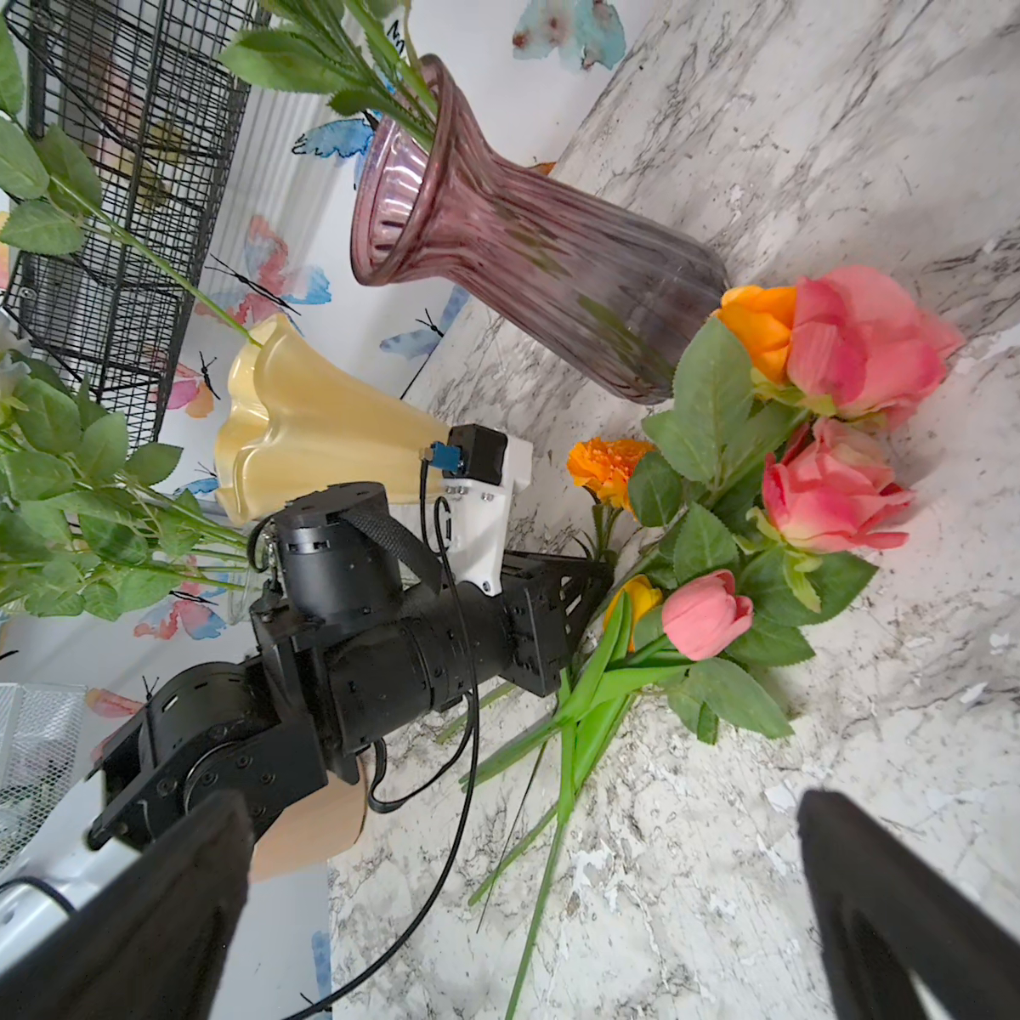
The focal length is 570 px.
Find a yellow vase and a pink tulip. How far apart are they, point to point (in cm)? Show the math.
Yellow vase: at (315, 430), depth ≈ 38.9 cm
Pink tulip: at (706, 610), depth ≈ 28.5 cm
Offset across the image ≈ 25.0 cm
Depth offset = 38.9 − 28.5 = 10.4 cm
Straight-line distance = √(offset across the image² + depth offset²) = √(25.0² + 10.4²) = 27.1 cm
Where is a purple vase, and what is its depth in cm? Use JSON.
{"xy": [599, 281], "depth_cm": 31.5}
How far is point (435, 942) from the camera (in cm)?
50.5
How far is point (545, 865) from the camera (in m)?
0.414
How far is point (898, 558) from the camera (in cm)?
26.7
